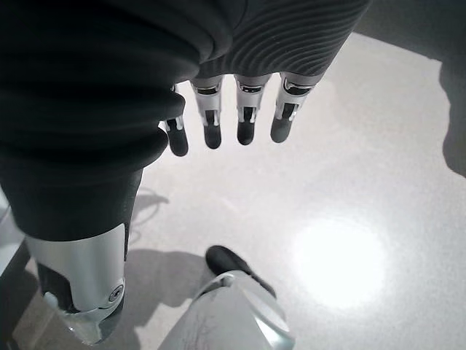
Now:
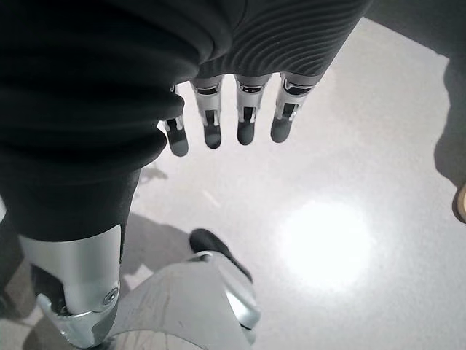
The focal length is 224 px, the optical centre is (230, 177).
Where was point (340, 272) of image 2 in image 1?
[366, 280]
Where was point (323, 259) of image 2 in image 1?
[347, 267]
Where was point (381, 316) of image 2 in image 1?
[416, 324]
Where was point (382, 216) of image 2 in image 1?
[401, 217]
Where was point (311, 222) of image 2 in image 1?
[329, 229]
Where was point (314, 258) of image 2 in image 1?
[337, 267]
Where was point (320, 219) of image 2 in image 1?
[338, 225]
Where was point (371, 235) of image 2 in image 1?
[393, 238]
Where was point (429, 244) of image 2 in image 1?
[454, 243]
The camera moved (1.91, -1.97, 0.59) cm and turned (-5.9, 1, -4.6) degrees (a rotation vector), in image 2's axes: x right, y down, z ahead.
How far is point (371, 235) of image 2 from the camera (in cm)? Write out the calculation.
Same point in image 1: (393, 238)
Lens distortion: small
With the camera's turn undone = (393, 238) rotated by (5.9, -1, 4.6) degrees = (379, 225)
Shift in y = 225 - 235 = -10 px
Pixels from centre = 225 - 177 = 48 px
Depth = (focal length * move down - pixels from centre * move ahead) / shift = (224 * (-1.97) - 48 * 0.59) / (-10) = (-441.28 - 28.32) / (-10) = -469.6 / (-10) = 47.0 cm
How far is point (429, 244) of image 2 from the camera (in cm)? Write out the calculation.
Same point in image 1: (454, 243)
Lens distortion: small
With the camera's turn undone = (454, 243) rotated by (5.9, -1, 4.6) degrees = (435, 234)
Shift in y = 234 - 244 = -10 px
Pixels from centre = 234 - 177 = 57 px
Depth = (focal length * move down - pixels from centre * move ahead) / shift = (224 * (-1.97) - 57 * 0.59) / (-10) = (-441.28 - 33.63) / (-10) = -474.91 / (-10) = 47.5 cm
